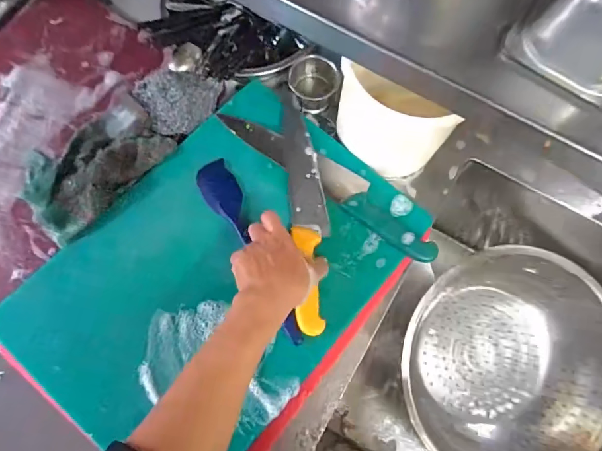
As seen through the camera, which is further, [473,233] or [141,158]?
[473,233]

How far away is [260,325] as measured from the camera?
1.279ft

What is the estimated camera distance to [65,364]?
0.482m

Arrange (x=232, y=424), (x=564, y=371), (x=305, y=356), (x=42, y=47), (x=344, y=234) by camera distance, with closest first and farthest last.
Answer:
1. (x=232, y=424)
2. (x=305, y=356)
3. (x=344, y=234)
4. (x=42, y=47)
5. (x=564, y=371)

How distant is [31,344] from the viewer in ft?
1.596

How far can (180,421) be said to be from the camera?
328 millimetres

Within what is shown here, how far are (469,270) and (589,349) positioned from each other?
10.58 inches

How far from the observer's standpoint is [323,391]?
537 mm

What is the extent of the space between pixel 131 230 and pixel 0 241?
18.6 cm

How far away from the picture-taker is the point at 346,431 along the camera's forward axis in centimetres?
79.9

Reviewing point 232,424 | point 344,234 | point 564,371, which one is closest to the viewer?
point 232,424

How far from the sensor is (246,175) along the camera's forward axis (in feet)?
1.896

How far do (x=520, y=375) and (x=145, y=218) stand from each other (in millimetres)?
790

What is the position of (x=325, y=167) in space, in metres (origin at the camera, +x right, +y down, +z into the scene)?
(0.035, -0.083, 0.582)

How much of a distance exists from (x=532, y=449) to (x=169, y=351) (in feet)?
2.399

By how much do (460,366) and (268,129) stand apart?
61.6 centimetres

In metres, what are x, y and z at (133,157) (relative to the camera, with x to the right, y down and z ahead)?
(-0.234, -0.095, 0.567)

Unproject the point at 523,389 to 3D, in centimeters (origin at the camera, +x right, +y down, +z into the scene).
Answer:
(45.6, 33.8, 81.8)

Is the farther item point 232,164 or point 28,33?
point 28,33

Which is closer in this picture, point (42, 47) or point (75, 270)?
point (75, 270)

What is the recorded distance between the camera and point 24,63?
2.136ft

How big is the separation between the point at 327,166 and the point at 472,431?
2.037 feet

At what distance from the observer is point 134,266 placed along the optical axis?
52.9 cm
